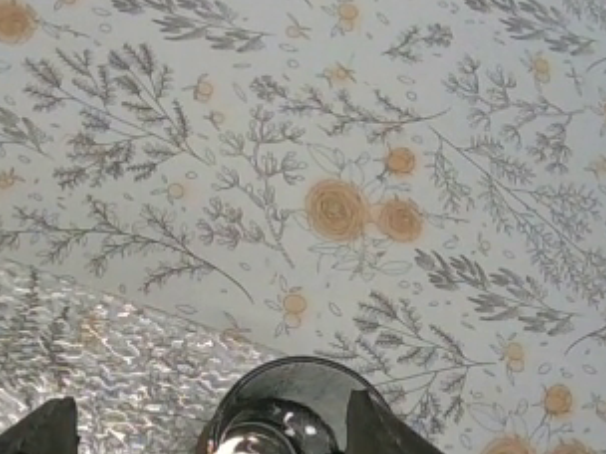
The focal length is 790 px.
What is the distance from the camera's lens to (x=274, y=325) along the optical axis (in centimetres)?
44.0

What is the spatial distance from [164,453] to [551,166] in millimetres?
313

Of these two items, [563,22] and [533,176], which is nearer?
[533,176]

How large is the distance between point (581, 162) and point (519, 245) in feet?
0.264

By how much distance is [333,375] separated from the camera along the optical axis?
0.324m

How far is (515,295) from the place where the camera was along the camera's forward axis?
0.494 metres

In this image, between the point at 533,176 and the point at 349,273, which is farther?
the point at 533,176

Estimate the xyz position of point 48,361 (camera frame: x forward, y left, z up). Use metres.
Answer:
(0.395, 0.133, -0.070)

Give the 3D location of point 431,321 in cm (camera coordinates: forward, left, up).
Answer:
(47.1, -7.5, -5.7)

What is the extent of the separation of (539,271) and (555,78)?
0.464 feet

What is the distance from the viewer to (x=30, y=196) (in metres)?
0.424

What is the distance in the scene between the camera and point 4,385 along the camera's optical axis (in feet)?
1.261

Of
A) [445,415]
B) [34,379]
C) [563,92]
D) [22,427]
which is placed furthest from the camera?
[563,92]

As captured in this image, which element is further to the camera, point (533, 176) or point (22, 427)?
point (533, 176)

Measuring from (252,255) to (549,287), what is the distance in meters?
0.190

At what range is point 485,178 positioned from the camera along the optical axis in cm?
51.7

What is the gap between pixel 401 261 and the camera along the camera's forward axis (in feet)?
1.570

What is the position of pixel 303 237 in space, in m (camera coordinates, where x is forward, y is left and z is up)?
(0.465, 0.000, -0.007)

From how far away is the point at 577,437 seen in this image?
473mm

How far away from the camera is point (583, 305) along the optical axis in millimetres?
506

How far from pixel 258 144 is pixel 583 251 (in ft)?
0.719

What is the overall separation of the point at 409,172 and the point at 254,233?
11.1cm

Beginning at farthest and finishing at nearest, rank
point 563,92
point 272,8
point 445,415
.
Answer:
point 563,92, point 272,8, point 445,415
